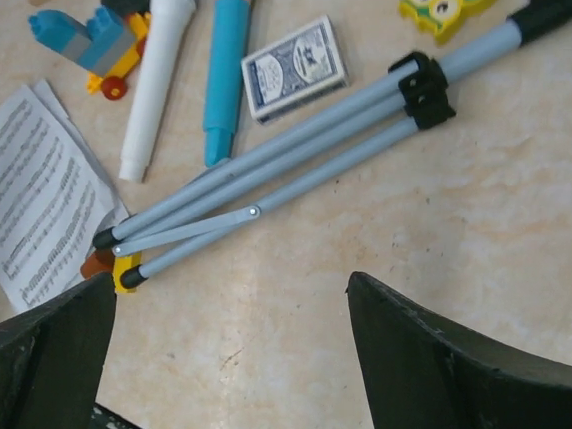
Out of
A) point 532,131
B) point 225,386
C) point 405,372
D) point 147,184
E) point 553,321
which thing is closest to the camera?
point 405,372

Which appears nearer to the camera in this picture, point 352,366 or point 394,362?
point 394,362

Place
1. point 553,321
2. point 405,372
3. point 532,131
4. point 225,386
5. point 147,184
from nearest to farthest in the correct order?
point 405,372, point 553,321, point 532,131, point 225,386, point 147,184

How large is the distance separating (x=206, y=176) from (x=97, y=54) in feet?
0.74

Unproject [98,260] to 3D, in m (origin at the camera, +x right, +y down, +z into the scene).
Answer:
(-0.198, 0.048, 0.438)

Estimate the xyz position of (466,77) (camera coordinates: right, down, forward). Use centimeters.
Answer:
(13.5, -10.4, 34.2)

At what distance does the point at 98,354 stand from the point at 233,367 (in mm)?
271

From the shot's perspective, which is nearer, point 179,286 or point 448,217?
point 448,217

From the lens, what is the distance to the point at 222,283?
39.9cm

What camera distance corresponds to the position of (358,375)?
33.3 centimetres

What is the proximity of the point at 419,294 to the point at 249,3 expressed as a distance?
1.032 ft

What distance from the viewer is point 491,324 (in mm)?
304

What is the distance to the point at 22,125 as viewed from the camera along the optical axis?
1.847ft

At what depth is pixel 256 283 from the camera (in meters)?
0.38

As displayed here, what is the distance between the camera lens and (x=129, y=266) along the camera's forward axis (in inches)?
17.19

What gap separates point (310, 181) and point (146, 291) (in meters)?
0.21

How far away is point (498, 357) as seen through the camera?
82 mm

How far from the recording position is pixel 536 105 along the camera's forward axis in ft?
1.04

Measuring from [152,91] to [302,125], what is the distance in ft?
0.66

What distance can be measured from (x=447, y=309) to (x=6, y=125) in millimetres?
602

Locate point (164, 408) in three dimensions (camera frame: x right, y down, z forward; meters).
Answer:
(-0.117, 0.186, 0.401)

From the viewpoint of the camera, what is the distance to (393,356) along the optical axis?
109mm

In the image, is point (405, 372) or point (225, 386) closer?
point (405, 372)
